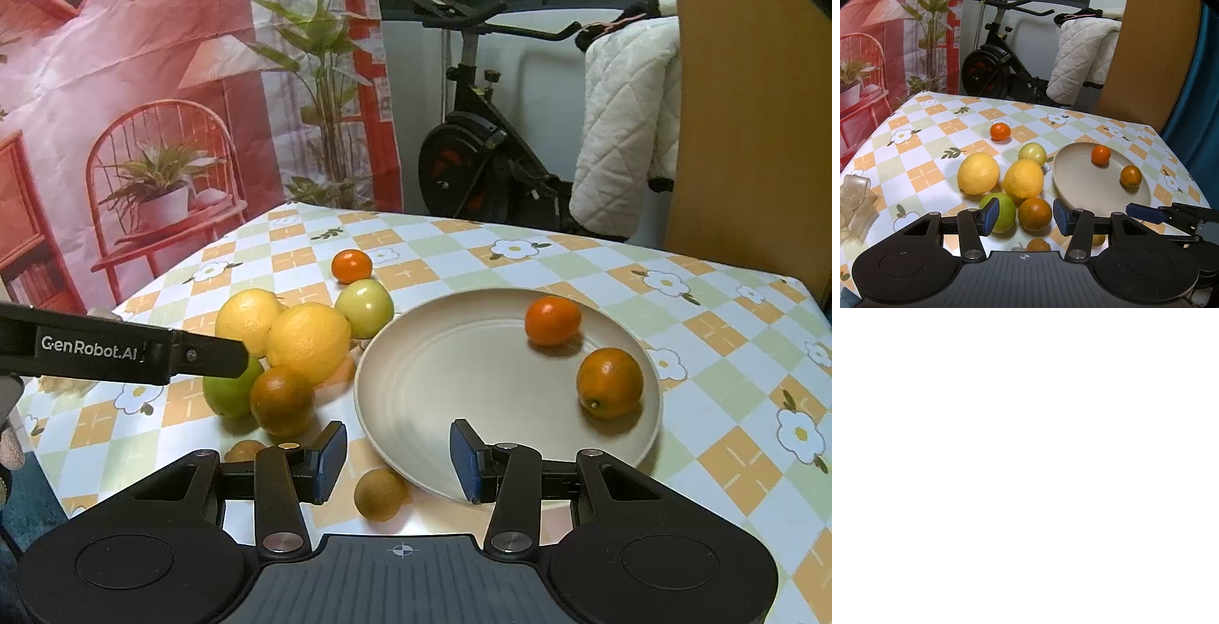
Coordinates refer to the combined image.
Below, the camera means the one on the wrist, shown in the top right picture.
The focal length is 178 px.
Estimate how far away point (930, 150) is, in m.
0.300
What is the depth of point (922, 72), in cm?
75.1
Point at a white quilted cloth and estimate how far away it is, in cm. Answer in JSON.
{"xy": [1079, 59], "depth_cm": 69.1}
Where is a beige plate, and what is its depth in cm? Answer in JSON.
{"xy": [1076, 187], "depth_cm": 28.2}
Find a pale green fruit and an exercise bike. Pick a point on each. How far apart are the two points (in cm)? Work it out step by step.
Pale green fruit: at (1032, 154), depth ~ 27.7 cm
Exercise bike: at (991, 71), depth ~ 112.5 cm
Gap in the image plane ~ 66.5 cm
Depth gap = 112.5 - 27.7 = 84.8 cm
Total distance = sqrt(gap in the image plane**2 + depth gap**2) = sqrt(66.5**2 + 84.8**2) = 107.8 cm
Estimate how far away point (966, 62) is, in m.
1.184
